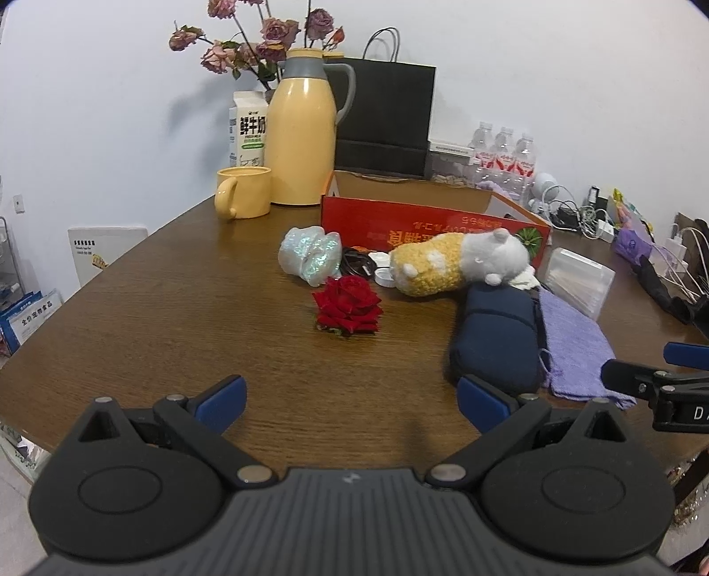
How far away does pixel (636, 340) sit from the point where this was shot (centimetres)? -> 30.1cm.
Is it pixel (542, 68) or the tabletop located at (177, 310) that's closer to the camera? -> The tabletop located at (177, 310).
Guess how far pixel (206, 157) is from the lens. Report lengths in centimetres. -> 80.8cm.
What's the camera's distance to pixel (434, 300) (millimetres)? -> 337mm.
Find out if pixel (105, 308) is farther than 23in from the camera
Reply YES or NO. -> NO.
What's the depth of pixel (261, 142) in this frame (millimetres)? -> 646mm.
